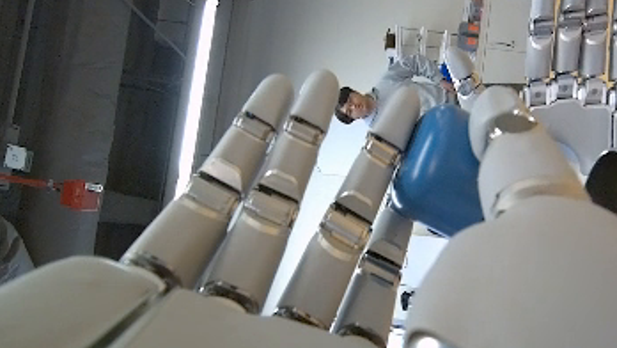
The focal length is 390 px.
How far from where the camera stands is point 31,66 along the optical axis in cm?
275.2

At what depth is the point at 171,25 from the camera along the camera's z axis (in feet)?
13.588

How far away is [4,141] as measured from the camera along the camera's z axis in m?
2.499

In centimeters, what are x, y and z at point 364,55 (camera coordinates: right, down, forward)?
(59.0, -107.6, 406.8)

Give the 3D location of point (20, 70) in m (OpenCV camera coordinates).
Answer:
(-1.644, -0.531, 2.604)

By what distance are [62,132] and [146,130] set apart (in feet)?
4.201

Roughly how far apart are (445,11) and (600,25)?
4062 mm

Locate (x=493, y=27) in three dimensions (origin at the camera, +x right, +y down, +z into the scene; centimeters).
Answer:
(181.3, -129.7, 378.4)

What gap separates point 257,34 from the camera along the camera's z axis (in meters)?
4.310

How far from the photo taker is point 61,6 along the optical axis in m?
2.810

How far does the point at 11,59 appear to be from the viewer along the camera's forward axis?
105.65 inches

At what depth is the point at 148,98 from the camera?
13.337 feet

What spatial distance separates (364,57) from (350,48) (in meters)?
0.166

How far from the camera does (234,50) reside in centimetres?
436.0

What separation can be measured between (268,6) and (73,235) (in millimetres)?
2765

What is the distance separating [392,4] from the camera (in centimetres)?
404.0
